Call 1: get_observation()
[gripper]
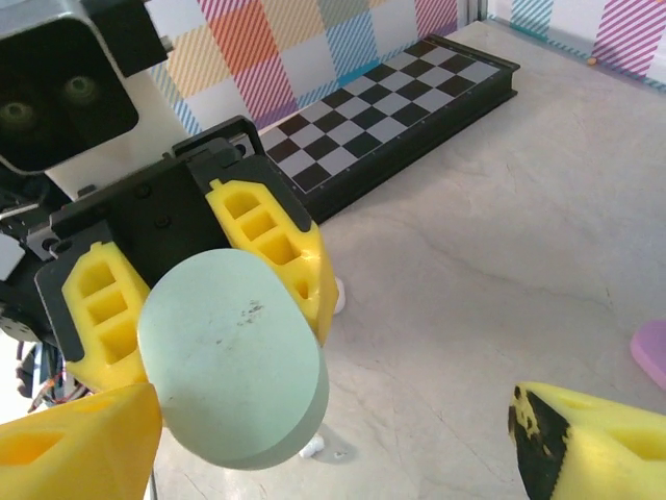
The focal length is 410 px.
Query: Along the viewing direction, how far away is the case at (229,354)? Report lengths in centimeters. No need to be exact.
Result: 10 cm
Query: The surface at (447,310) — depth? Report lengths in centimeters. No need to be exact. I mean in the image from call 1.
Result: 40 cm
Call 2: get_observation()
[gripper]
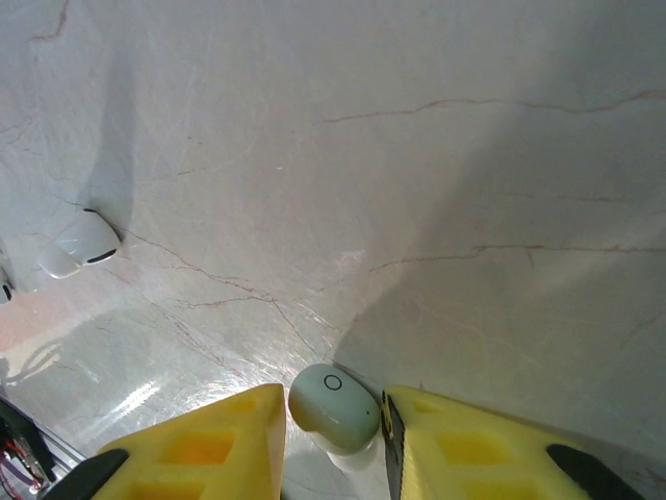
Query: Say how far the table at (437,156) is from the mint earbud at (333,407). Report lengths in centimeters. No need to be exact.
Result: 6 cm
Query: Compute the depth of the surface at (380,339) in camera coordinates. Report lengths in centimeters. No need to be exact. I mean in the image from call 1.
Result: 40 cm
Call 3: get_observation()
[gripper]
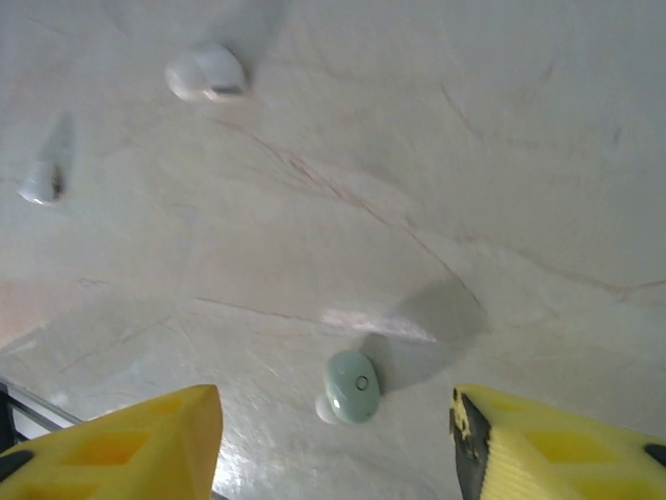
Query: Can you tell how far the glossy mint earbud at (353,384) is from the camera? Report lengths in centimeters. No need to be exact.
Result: 12 cm
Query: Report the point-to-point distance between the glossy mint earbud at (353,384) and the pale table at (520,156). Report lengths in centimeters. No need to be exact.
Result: 8 cm
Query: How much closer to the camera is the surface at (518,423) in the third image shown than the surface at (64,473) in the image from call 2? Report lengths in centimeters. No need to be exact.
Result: 30 cm
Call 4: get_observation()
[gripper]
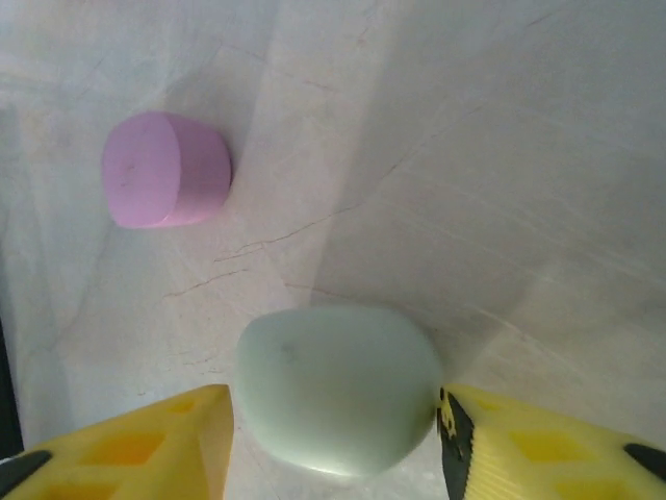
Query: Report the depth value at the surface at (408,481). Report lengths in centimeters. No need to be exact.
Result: 12 cm
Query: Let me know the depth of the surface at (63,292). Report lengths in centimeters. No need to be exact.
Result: 27 cm
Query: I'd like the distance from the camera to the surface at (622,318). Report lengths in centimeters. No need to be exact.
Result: 8 cm
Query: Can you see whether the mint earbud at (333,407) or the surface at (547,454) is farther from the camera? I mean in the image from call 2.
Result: the mint earbud at (333,407)
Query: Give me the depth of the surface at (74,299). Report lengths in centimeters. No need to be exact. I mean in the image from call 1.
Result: 12 cm
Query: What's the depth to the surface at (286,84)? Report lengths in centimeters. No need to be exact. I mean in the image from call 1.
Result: 72 cm
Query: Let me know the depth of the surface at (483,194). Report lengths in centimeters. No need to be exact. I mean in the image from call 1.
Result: 48 cm
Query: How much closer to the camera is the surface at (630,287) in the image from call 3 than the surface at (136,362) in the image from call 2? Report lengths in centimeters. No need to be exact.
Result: 8 cm
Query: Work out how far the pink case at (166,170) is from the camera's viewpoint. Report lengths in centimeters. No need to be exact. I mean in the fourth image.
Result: 13 cm
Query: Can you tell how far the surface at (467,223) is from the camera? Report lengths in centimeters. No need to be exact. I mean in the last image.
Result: 10 cm
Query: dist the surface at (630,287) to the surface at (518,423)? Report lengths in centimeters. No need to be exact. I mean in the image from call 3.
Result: 4 cm
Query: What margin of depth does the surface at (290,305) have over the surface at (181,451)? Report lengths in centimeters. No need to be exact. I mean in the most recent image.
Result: 7 cm
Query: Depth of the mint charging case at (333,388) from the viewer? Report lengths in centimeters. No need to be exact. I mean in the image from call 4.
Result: 9 cm
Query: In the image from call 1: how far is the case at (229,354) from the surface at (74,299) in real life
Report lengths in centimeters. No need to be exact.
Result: 6 cm
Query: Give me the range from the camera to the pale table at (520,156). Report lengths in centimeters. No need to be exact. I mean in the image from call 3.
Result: 9 cm
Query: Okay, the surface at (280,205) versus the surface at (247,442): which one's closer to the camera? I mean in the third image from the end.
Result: the surface at (247,442)
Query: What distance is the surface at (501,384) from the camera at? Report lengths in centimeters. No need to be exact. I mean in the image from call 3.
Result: 11 cm
